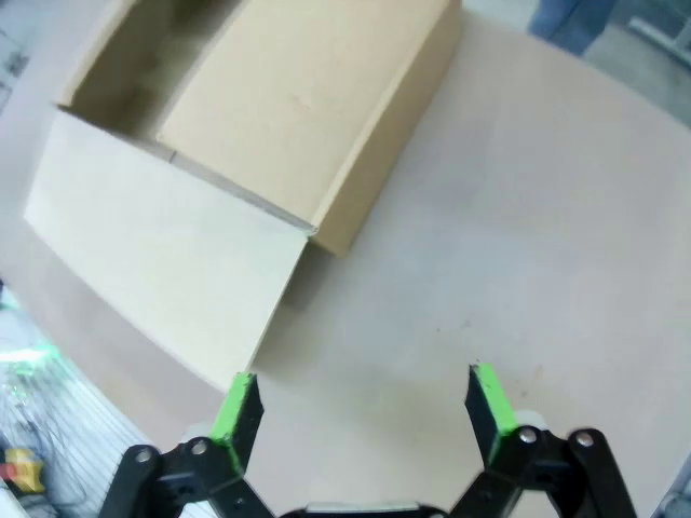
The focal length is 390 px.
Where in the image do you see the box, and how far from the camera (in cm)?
[290, 107], 23.5 cm

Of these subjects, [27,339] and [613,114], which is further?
[27,339]

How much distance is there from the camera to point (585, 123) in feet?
1.026

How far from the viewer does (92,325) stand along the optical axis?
40.9cm

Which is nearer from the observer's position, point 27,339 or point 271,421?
point 271,421

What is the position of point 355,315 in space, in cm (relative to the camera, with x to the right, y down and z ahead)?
(0.8, 4.2, 34.1)

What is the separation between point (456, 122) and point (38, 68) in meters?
0.732

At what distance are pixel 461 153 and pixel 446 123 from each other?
0.109 feet

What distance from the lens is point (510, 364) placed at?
0.309 m

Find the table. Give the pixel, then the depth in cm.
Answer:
(530, 237), 31.5 cm

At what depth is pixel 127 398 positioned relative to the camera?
0.390 m

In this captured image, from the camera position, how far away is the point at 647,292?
11.26 inches

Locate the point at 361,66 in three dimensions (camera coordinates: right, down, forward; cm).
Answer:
(1.0, -13.3, 23.7)

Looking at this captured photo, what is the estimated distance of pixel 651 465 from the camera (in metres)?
0.263

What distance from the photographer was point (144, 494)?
2.93 inches

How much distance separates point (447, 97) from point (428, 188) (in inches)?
3.73

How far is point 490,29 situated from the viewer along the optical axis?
339 mm

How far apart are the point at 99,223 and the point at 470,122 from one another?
349 mm

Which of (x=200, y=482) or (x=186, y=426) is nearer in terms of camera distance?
(x=200, y=482)
